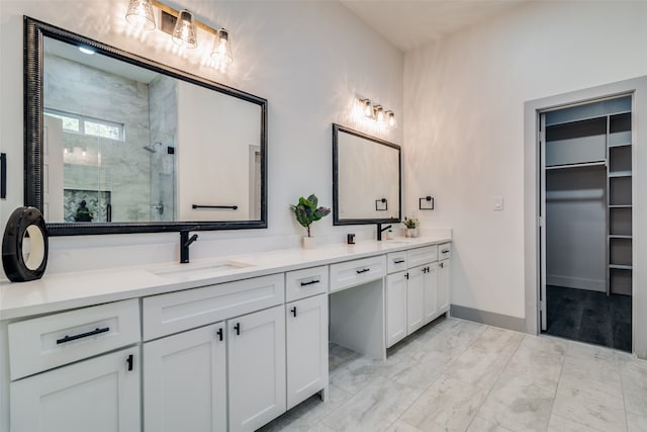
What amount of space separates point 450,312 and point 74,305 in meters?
3.13

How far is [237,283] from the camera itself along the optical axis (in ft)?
4.35

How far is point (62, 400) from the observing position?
0.92 metres

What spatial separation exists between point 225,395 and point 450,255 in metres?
2.56

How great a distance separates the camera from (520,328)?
2764 millimetres

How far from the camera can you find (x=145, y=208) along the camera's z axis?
1555 millimetres

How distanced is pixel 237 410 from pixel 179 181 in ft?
3.84

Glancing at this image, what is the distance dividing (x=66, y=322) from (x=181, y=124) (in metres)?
1.15

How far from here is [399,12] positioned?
2.82 m

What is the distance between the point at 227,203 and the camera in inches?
75.1

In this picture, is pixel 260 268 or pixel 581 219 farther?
pixel 581 219

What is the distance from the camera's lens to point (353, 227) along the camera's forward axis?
284 cm

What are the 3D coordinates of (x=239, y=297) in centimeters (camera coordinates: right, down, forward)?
(-37, 36, 134)

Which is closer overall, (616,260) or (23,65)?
(23,65)

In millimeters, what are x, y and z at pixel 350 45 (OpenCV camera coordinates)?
(246, -1571, 2832)

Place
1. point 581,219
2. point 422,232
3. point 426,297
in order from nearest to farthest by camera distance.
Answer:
point 426,297 → point 422,232 → point 581,219

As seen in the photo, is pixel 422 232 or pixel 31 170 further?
pixel 422 232

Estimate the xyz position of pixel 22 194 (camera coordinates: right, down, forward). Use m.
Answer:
(-1.22, -0.09, 1.24)

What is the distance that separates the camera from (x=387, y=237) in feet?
10.2

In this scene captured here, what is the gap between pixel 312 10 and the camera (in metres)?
2.47

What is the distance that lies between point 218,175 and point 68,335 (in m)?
1.14

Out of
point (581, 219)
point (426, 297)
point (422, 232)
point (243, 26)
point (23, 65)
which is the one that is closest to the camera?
point (23, 65)

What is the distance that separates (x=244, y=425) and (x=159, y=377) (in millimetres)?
486
